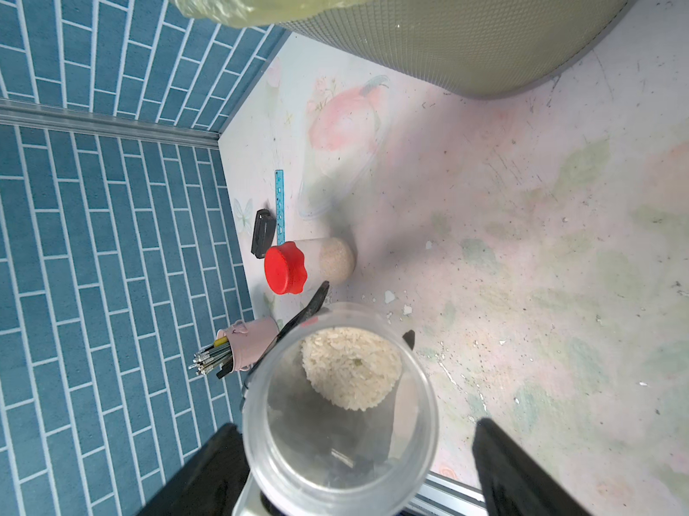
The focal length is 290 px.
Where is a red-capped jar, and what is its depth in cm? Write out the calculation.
Position in the image: (301, 262)
Opposite edges: (264, 271), (355, 259)
Size in the image = √((355 − 264)² + (271 − 259)²) = 92 px
Physical size ≈ 14.1 cm
Distance from the camera = focal length × physical size ÷ size in the image = 290 × 14.1 ÷ 92 = 44.4 cm
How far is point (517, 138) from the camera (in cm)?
29.4
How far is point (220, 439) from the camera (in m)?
0.083
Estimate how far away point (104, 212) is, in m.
0.656
